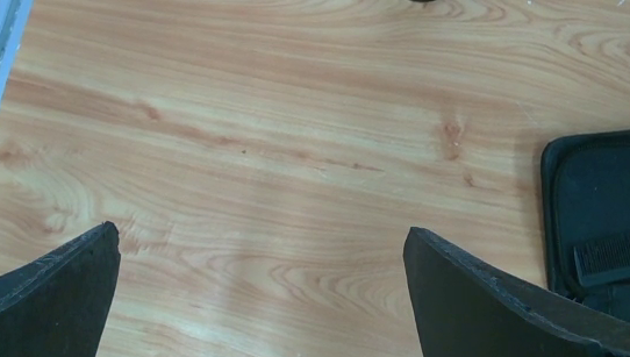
From the camera's viewpoint, is the surface at <19, 25> closer in than the surface at <77, 356>?
A. No B. Yes
A
